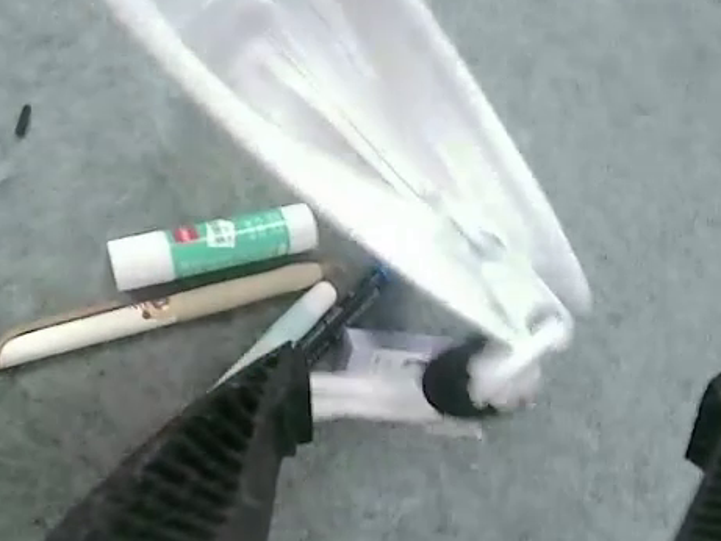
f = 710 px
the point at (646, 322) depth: 35.5 centimetres
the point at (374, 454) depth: 30.1 centimetres
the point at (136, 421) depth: 27.4 centimetres
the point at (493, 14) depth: 35.0 centimetres
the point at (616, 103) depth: 36.8 centimetres
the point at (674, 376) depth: 35.6 centimetres
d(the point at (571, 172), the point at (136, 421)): 23.2 centimetres
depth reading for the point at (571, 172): 35.3 centimetres
